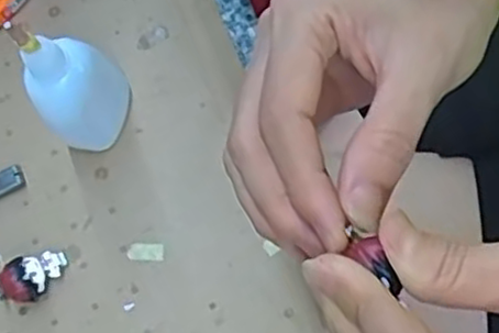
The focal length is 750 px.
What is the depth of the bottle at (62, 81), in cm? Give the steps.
Endpoints: (8, 28), (123, 131)
Real size: about 7.0 cm
Apparent size = sqrt((123 - 8)^2 + (131 - 28)^2) = 154 px
Depth = focal length * real size / apparent size = 750 * 7.0 / 154 = 34.1 cm
